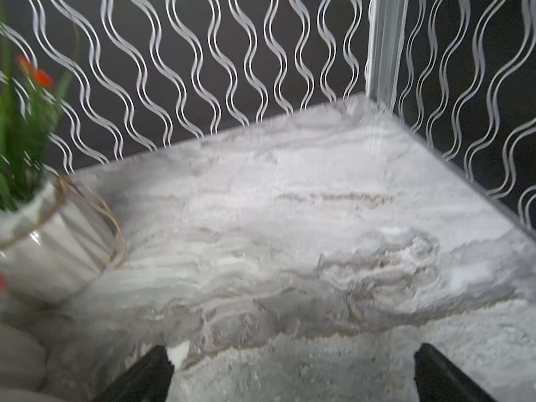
Would the white ribbed pot @ (49, 245) be cut away before the middle if you cropped the photo bit by bit from its left side?
a. yes b. no
a
Were the potted gypsophila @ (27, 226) moved across to the gripper's other side, would it appear left of the gripper in the image?
a. yes b. no
b
